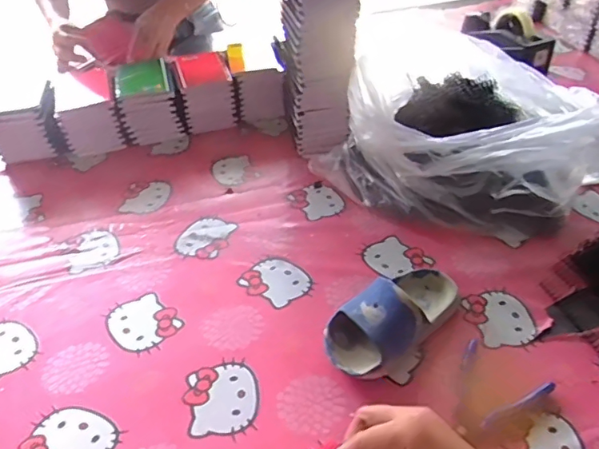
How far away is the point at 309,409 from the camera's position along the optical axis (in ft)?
1.72

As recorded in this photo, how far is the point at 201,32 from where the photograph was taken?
141.8 cm

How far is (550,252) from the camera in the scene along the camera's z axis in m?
0.68

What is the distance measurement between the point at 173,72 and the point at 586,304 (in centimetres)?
72.5

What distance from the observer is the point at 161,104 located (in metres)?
0.88

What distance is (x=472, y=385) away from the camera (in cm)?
53.8

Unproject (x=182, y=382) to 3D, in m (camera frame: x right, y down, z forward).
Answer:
(-0.122, 0.164, 0.553)

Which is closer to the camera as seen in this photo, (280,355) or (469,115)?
(280,355)

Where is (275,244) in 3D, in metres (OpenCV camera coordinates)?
(-0.032, 0.026, 0.706)

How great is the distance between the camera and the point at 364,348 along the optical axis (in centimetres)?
55.8

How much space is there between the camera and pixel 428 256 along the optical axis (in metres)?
0.68

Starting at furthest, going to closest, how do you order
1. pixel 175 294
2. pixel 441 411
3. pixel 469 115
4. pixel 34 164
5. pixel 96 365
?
pixel 34 164
pixel 469 115
pixel 175 294
pixel 96 365
pixel 441 411

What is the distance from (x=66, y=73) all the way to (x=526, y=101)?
0.90 m

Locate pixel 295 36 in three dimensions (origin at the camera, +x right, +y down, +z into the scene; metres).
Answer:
(-0.006, -0.283, 0.780)

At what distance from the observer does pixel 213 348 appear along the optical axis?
0.58 metres

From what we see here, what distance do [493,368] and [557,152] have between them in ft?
1.10

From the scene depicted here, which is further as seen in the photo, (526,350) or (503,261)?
(503,261)

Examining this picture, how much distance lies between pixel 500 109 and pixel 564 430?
1.653 ft

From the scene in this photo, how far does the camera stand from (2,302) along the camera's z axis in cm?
64.7

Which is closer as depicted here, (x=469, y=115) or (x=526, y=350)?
(x=526, y=350)

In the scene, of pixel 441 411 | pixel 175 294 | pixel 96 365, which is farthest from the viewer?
pixel 175 294

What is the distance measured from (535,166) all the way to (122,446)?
60.3 cm

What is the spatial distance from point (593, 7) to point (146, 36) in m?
0.97
